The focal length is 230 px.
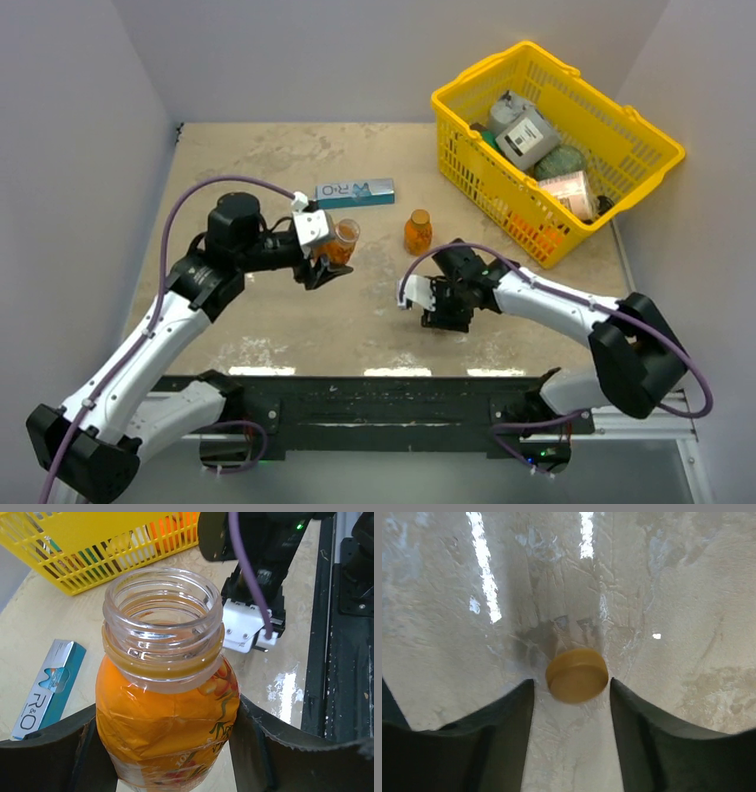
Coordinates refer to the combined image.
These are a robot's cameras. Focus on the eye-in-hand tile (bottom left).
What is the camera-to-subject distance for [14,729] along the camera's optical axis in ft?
1.248

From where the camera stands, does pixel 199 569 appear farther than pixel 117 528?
Yes

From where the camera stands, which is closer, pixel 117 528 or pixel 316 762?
pixel 316 762

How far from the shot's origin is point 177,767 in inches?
3.81

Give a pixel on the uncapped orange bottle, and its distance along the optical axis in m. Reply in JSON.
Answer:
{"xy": [165, 681], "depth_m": 0.070}

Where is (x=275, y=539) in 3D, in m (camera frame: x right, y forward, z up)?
(0.089, 0.240, 0.121)

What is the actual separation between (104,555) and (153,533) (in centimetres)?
11.2

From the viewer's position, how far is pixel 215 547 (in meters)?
0.221

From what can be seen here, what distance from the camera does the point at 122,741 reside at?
0.080 m

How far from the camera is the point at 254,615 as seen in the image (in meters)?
0.269

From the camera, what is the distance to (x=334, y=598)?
446mm

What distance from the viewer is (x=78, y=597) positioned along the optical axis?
0.537 metres

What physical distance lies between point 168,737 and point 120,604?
0.050 metres

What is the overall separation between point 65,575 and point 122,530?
0.514 feet

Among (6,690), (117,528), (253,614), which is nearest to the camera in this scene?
(253,614)

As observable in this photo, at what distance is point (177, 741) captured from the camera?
8.5cm

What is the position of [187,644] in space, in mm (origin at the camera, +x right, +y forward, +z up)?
(-1, 66, 3)

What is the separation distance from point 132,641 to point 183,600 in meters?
0.032
